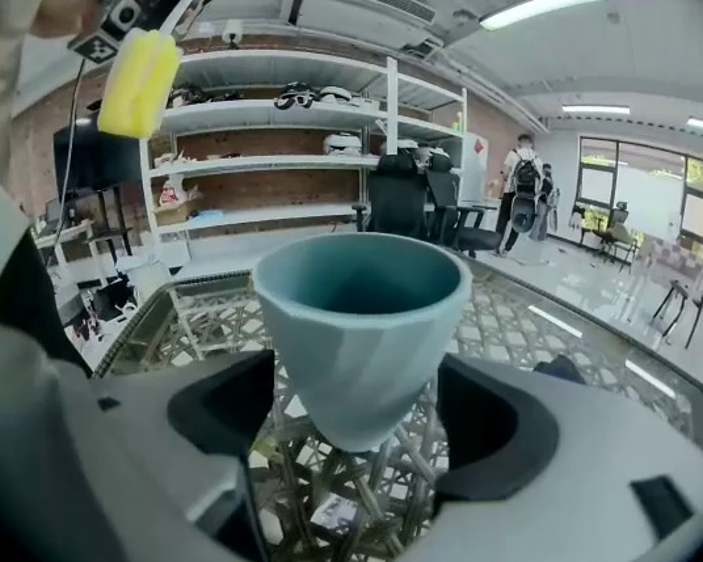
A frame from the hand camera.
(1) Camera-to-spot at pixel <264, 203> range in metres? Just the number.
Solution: 1.90
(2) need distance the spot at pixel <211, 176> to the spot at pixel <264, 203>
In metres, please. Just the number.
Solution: 0.61
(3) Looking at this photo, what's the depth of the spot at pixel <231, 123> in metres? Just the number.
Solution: 1.31
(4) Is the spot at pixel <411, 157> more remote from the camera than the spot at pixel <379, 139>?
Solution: no
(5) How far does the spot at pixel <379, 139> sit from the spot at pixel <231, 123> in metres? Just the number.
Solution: 1.59
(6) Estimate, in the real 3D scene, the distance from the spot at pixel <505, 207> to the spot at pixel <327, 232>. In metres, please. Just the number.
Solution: 2.42
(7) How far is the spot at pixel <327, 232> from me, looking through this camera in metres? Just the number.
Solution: 2.27
